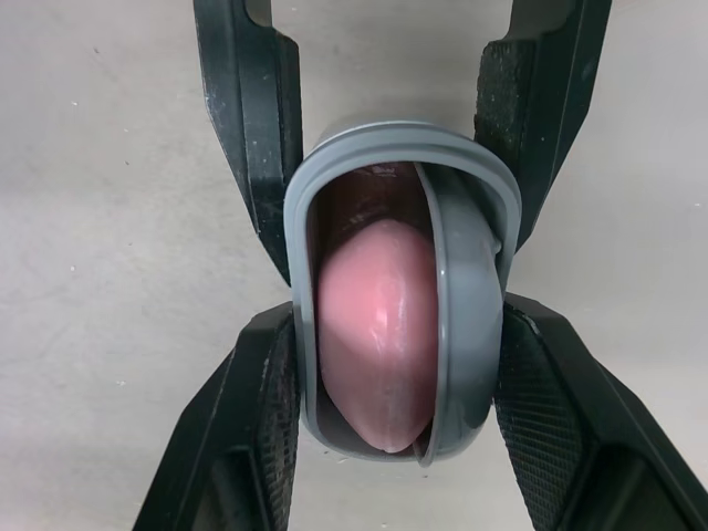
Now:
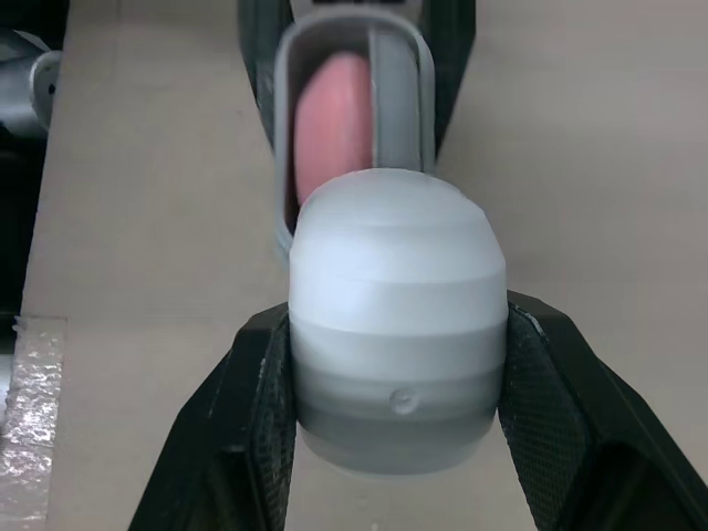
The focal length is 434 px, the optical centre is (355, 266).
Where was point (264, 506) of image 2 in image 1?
on the gripper
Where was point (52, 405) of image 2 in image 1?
out of view
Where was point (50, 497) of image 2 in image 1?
out of view
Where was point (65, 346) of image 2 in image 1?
out of view
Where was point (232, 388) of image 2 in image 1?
on the gripper
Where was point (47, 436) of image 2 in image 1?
out of view
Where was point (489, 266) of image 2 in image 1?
moved
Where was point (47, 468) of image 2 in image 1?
out of view
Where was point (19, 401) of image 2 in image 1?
out of view
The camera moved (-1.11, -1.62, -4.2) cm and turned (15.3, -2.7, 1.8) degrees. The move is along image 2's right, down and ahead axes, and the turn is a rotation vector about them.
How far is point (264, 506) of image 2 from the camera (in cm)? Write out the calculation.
In image 1: it moves with the camera, so can't triangulate
Depth by eye ≈ 6.2 cm
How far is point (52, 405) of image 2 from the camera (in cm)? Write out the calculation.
In image 1: out of view, so can't triangulate
Depth by eye ≈ 20.6 cm
